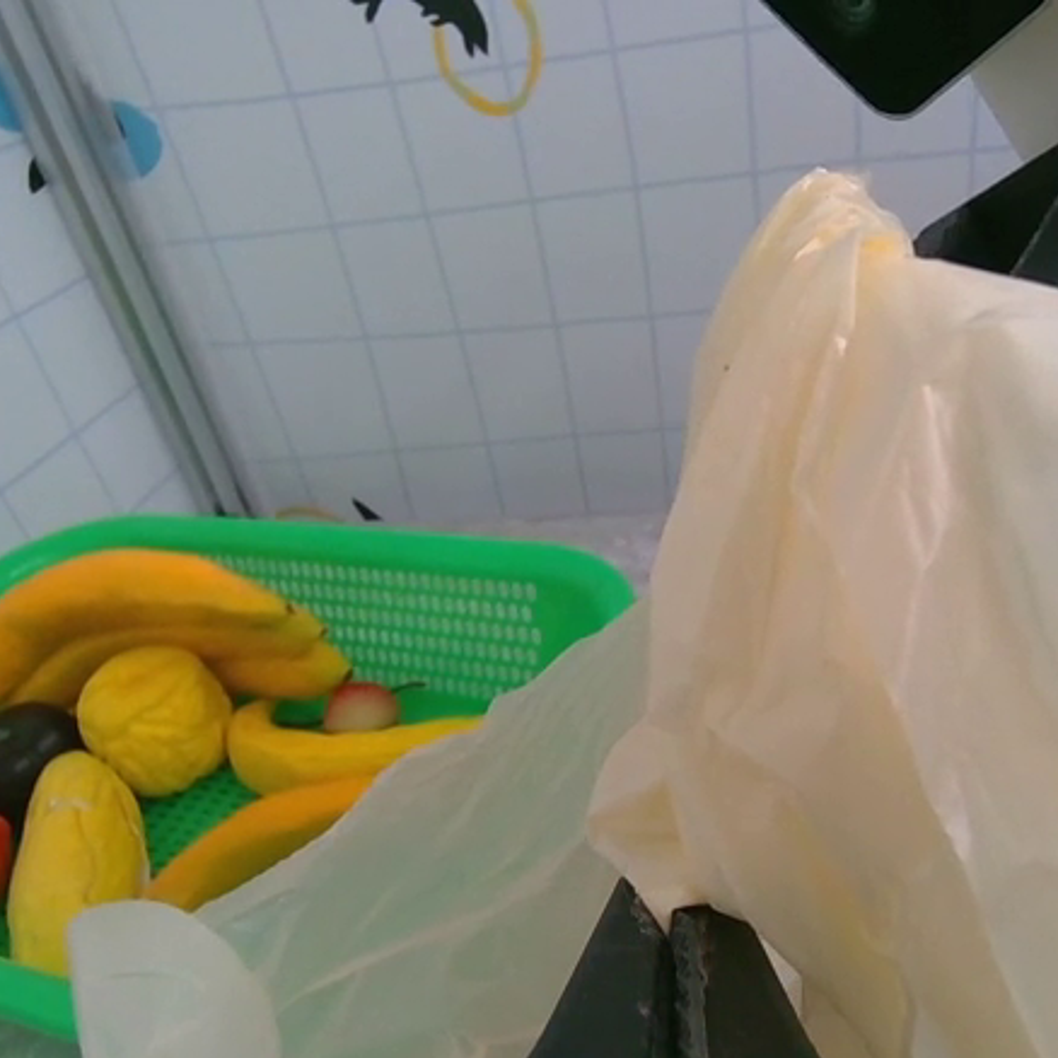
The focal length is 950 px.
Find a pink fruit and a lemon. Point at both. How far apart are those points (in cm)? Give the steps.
Pink fruit: at (363, 706), depth ≈ 47.5 cm
Lemon: at (155, 711), depth ≈ 45.4 cm
Difference across the image ≈ 9.5 cm
Depth difference = 47.5 − 45.4 = 2.1 cm
Total distance = √(difference across the image² + depth difference²) = √(9.5² + 2.1²) = 9.7 cm
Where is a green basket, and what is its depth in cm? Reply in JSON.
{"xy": [460, 614], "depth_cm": 48.1}
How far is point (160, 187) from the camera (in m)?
0.644
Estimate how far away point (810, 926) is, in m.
0.085
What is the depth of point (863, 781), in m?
0.076
